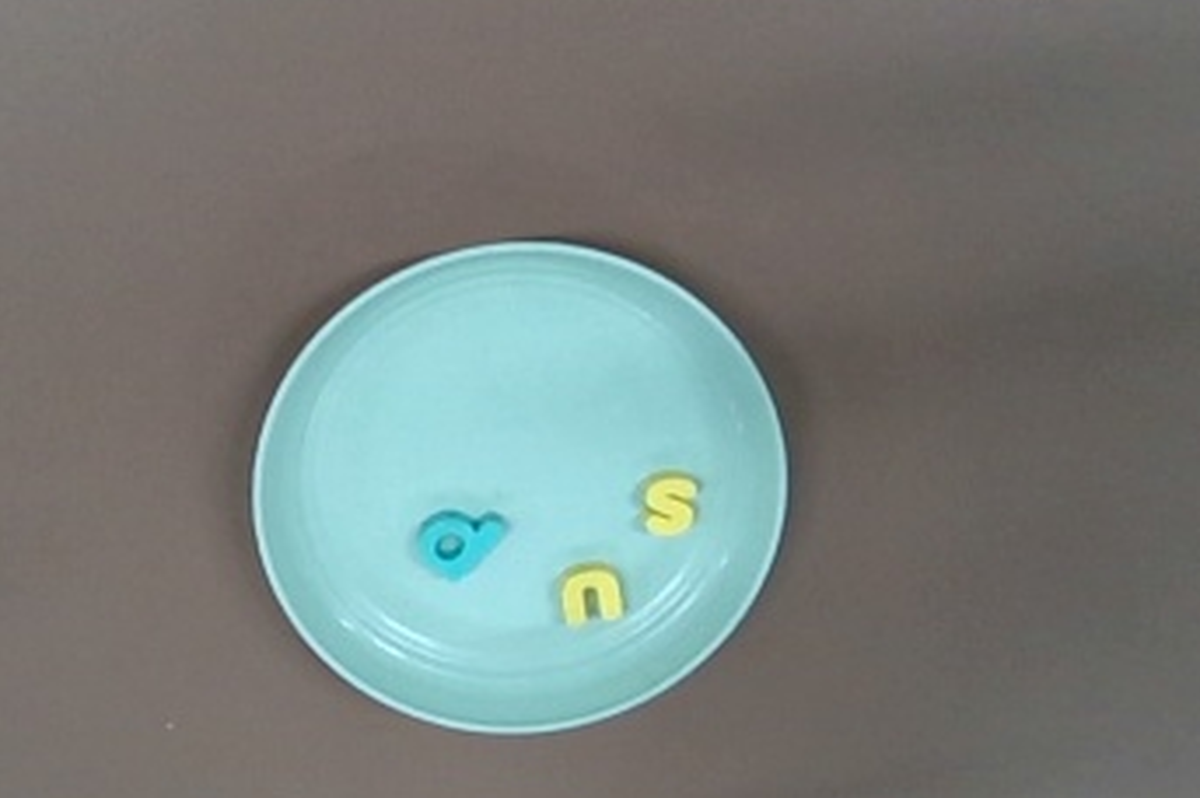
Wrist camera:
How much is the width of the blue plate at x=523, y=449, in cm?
Best guess: 19.8 centimetres.

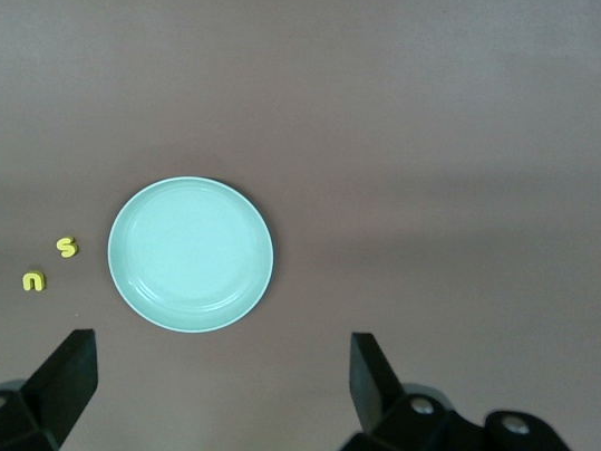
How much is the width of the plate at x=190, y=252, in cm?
Best guess: 19.8 centimetres.

